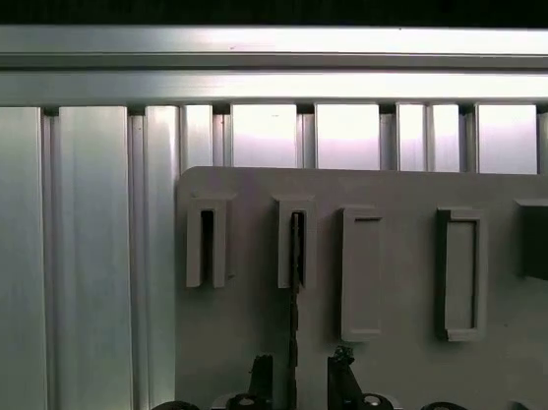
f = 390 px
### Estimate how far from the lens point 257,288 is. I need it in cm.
17.7

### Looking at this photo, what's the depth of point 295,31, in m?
0.182

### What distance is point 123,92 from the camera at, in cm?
17.9

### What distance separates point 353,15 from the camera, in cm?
100.8

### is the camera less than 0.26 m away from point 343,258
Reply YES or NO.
YES.

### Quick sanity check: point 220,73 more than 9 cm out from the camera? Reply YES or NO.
YES.

